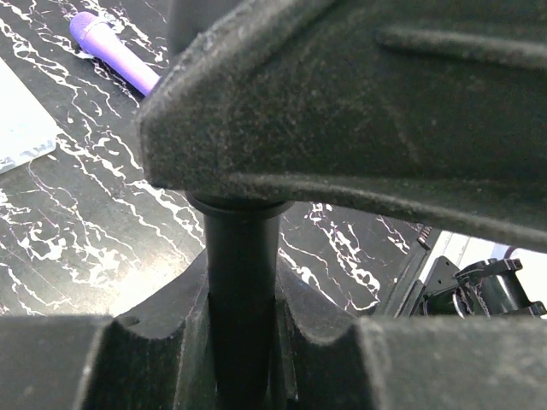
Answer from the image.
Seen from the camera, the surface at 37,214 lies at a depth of 37.2 centimetres.
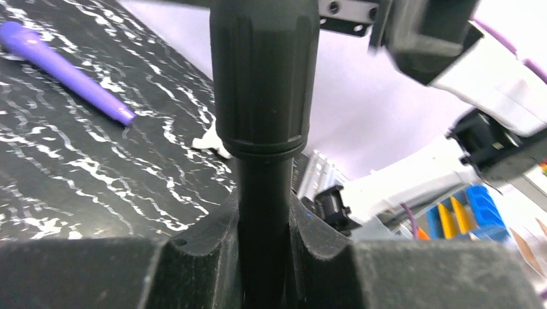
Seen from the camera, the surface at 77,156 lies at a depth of 42.1 centimetres.
